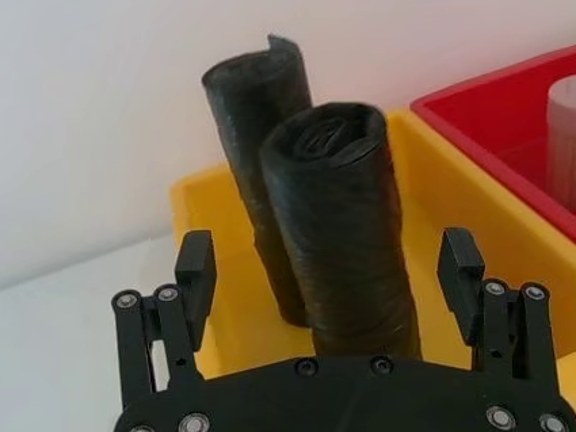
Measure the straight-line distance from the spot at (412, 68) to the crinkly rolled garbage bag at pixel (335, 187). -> Roughly 12.4 in in a straight line.
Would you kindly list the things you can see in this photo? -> I can see two dark rolls, a yellow bin, part of a red bin, a pale translucent object at the right edge, and a black gripper.
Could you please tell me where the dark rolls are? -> The two dark rolls are standing in the yellow bin.
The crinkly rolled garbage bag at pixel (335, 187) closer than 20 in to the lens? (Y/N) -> Y
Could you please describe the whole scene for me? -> A black gripper with two open jaws is facing a yellow bin that holds two dark, crinkly rolls. A red bin with a pale translucent object in it is partly visible on the right. The surface and wall around them are whitish.
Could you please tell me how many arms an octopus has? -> An octopus has eight arms.
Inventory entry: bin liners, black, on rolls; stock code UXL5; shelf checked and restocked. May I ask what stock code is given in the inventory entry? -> UXL5
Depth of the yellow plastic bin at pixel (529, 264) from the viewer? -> The yellow plastic bin at pixel (529, 264) sits about 10.4 in away.
